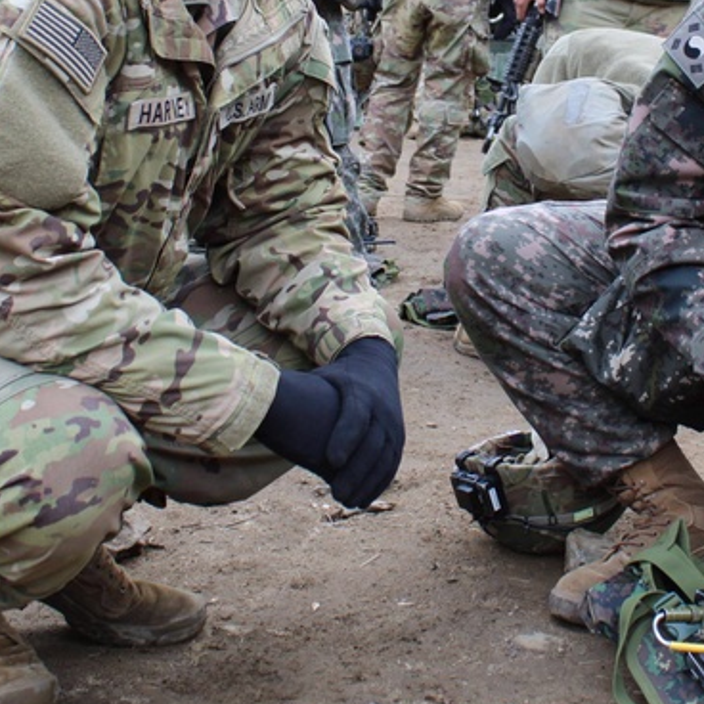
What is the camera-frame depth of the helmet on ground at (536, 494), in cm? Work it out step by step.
Edges: (484, 440), (600, 532)
Real size parallel to the image plane ≈ 28.0 cm
Size in the image = √((600 - 484)² + (532 - 440)²) = 148 px
Focal length ≈ 1580 px
Distance = focal length × real size / size in the image = 1580 × 28.0 / 148 = 298.9 cm
